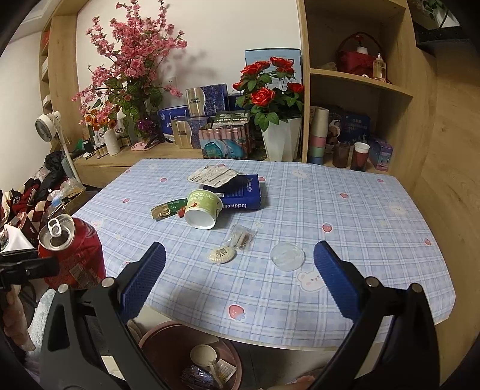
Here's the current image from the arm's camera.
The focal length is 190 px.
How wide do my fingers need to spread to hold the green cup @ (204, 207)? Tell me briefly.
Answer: Roughly 72 millimeters.
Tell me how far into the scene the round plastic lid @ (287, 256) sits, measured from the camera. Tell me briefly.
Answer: Looks like 337 millimeters.
